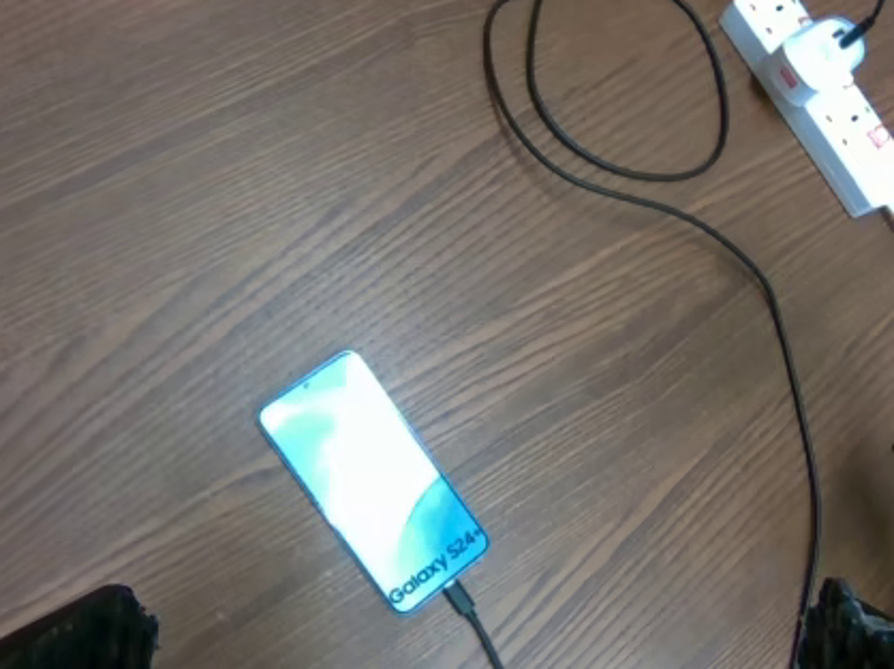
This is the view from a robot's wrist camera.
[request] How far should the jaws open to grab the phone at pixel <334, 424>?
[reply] It measures about 7.3 cm.
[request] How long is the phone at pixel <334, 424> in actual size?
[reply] Around 15.8 cm, longest side.
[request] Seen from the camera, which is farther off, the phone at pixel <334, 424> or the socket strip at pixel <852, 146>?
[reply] The socket strip lies farther out.
